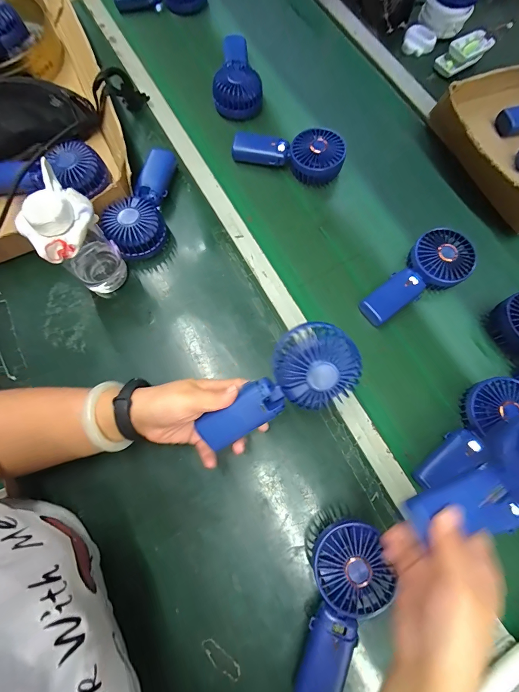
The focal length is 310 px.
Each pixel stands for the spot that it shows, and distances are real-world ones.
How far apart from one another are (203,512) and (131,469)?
0.346ft

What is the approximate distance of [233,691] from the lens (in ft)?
1.071

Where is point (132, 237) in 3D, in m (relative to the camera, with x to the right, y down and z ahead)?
(-0.178, -0.152, 0.431)

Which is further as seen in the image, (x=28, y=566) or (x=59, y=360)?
(x=59, y=360)

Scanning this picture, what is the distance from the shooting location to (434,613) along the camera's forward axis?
22.7cm

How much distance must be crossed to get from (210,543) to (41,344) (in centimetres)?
34.5

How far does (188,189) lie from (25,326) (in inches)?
12.66

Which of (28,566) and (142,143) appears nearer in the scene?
(28,566)

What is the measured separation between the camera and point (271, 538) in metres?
0.365

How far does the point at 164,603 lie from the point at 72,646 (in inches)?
6.68

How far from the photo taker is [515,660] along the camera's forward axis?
0.324 m

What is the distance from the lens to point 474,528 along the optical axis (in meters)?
0.265

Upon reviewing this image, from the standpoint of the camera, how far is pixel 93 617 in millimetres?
226

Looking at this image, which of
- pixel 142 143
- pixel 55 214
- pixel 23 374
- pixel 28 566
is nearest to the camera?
pixel 28 566

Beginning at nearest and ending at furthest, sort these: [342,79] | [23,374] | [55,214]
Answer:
[55,214] → [23,374] → [342,79]

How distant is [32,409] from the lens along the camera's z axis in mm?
326

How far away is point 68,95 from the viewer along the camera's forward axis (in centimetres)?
48.1

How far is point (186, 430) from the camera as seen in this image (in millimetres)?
337

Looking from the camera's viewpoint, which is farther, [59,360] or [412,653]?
[59,360]

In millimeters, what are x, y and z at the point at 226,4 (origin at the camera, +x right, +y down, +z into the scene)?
(-70, -725, 654)

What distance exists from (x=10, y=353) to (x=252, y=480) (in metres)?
0.367

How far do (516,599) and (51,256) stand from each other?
646 millimetres

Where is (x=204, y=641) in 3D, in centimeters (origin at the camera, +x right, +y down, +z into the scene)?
(-6.1, 32.5, 33.9)
